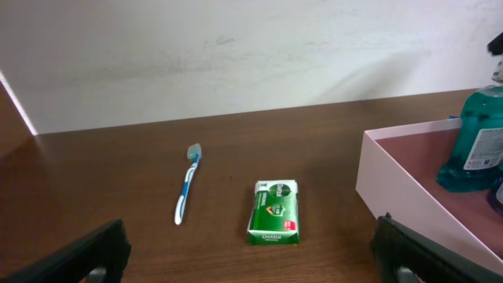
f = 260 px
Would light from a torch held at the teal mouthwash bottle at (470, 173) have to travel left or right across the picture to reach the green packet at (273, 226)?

left

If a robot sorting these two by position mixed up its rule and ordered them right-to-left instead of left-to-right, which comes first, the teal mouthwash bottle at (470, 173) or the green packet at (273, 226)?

the teal mouthwash bottle

